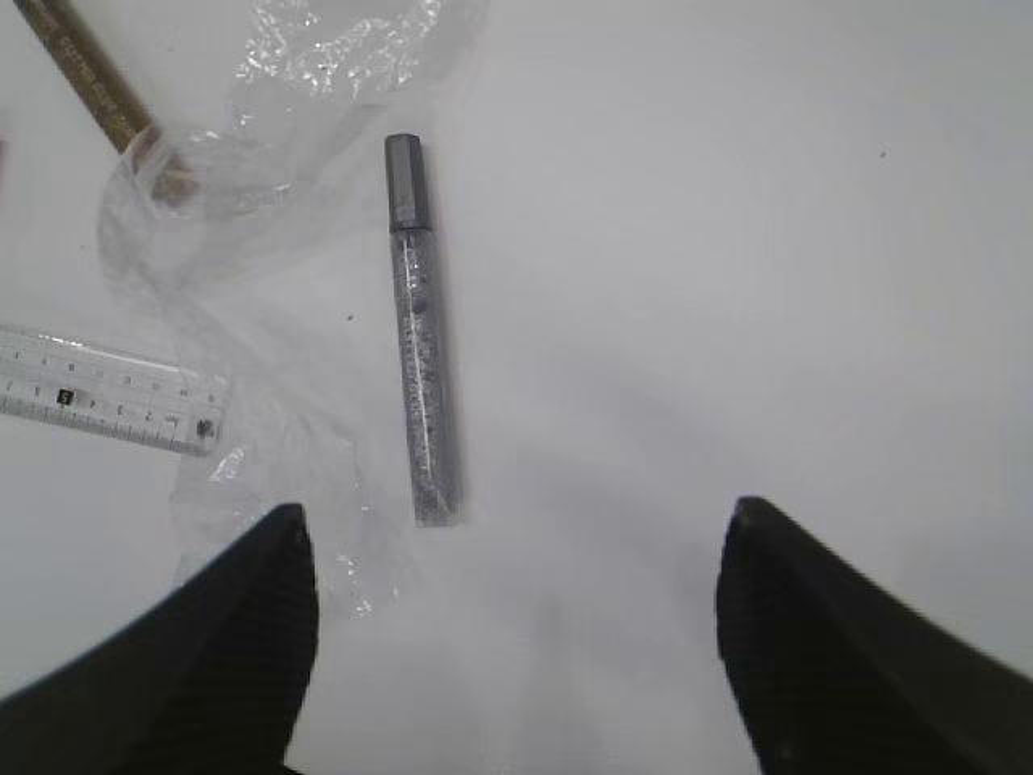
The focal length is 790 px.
Question: In the real world, how wide is the silver glitter glue pen near column 414, row 246? In metres, please. Digits only.
Answer: 0.014

Question: real length of the silver glitter glue pen near column 414, row 246? In metres, please. Digits only.
Answer: 0.128

